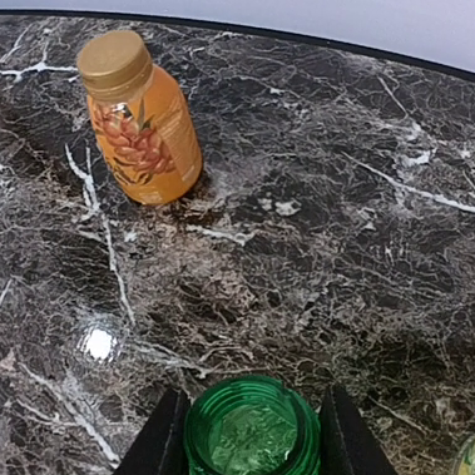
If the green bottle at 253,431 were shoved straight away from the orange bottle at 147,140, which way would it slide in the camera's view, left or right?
Right

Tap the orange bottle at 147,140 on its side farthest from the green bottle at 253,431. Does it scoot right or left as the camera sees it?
Right

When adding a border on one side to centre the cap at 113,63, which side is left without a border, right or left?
Right

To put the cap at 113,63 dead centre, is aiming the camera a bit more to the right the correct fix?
No

